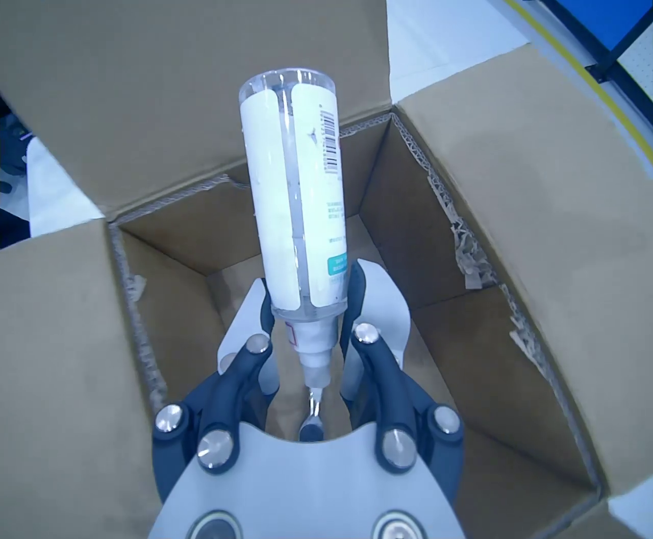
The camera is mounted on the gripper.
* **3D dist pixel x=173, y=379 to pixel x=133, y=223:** 0.124 metres
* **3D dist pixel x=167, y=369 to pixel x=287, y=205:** 0.150 metres
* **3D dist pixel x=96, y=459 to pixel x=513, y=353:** 0.270 metres
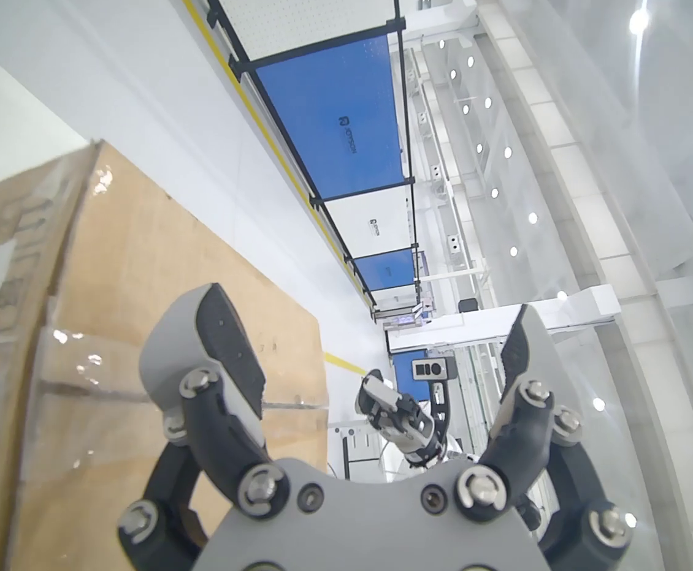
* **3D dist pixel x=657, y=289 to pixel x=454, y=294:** 5.119 metres
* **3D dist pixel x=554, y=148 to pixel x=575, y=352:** 5.998 metres
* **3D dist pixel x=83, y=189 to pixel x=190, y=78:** 1.881 metres
